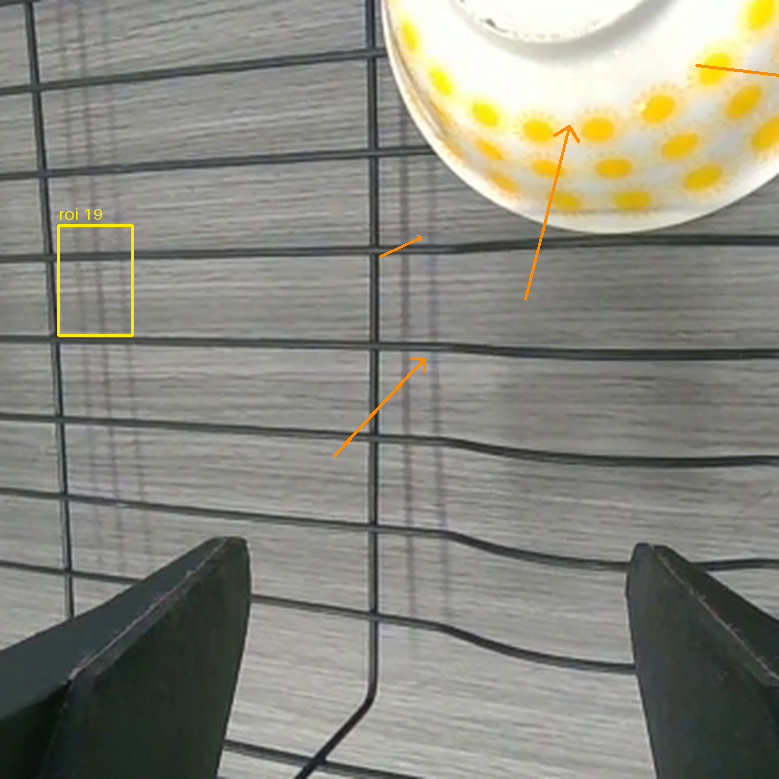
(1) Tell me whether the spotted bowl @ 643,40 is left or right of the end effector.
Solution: Right.
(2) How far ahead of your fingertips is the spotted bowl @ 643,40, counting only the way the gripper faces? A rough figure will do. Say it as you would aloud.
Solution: Nine centimetres.
